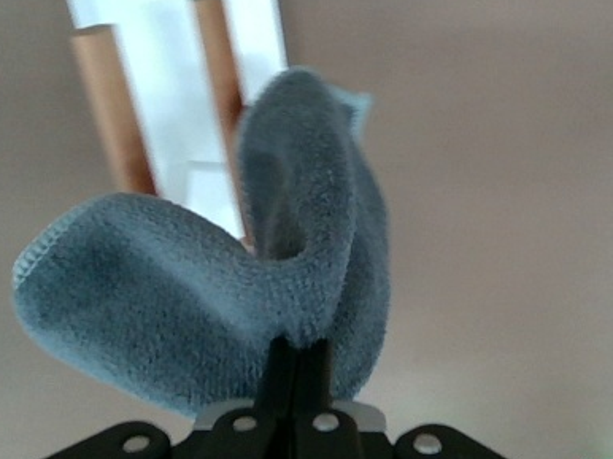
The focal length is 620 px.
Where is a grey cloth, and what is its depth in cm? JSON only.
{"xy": [134, 289], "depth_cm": 16.7}
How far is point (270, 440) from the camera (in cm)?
11.2
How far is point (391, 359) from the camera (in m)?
0.484
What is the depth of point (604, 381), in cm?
54.5
